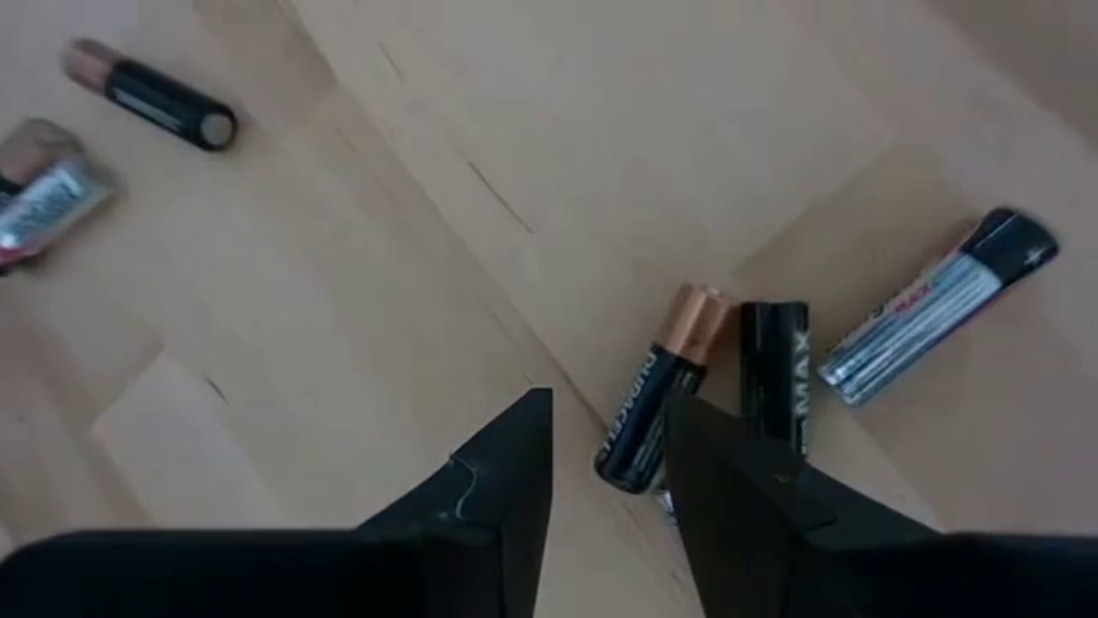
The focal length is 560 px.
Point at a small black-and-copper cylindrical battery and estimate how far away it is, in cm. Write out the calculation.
Location: (673, 368)
Endpoints: (617, 486), (712, 289)
Size in pixels = √((712 − 617)² + (486 − 289)²) = 219 px
Physical size ≈ 4.8 cm
Distance = focal length × physical size / size in pixels = 560 × 4.8 / 219 = 12.3 cm
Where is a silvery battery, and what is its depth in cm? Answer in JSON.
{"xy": [66, 191], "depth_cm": 15.6}
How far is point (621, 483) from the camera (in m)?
0.12
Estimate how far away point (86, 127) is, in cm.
16.7
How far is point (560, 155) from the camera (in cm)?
13.5
